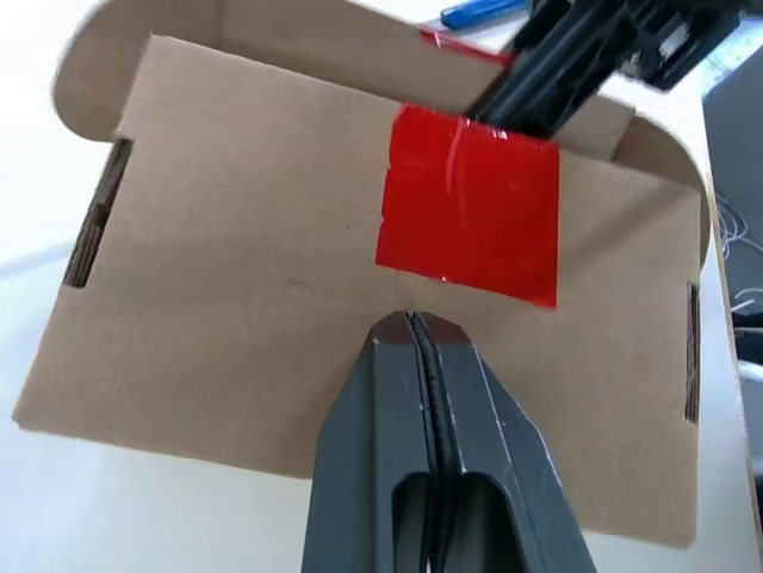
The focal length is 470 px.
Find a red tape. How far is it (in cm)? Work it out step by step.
Pixel: (472, 202)
Endpoints: (385, 183), (556, 226)
Size in the image = sqrt((556 - 385)^2 + (226 - 183)^2) = 176 px
Real size: about 4.5 cm
Depth = focal length * real size / size in the image = 470 * 4.5 / 176 = 12.0 cm
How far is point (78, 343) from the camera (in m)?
0.092
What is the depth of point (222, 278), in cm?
10.0
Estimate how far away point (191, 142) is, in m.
0.105
